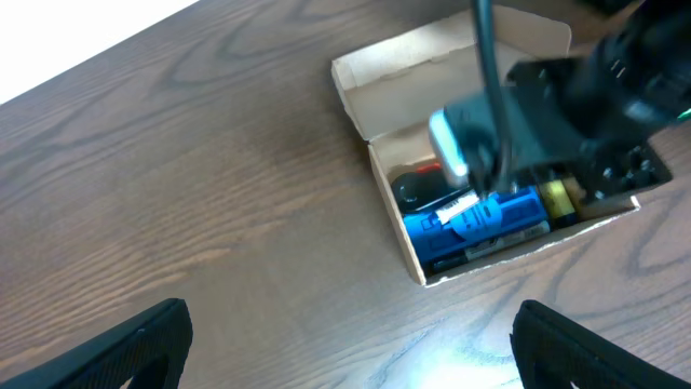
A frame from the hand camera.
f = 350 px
| the blue case at [512, 211] sideways correction | right: 17.2 centimetres |
| fingertip plane to the blue case at [512, 211] | 25.2 centimetres |
